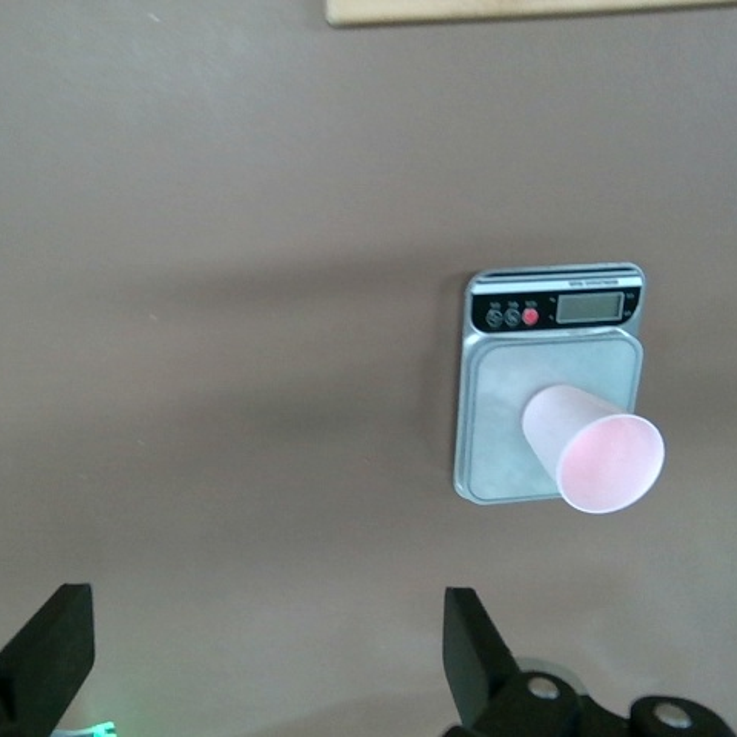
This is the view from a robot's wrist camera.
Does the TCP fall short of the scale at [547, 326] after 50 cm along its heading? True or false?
false
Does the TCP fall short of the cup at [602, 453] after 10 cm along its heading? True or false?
true
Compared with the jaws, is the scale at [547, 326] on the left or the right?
The answer is right.
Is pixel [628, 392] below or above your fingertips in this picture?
In the picture, pixel [628, 392] is above the fingertips.
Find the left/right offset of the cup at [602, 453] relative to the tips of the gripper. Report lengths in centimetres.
Looks like 21.4 cm to the right.
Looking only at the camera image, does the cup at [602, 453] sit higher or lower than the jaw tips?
The cup at [602, 453] is higher in the camera image.
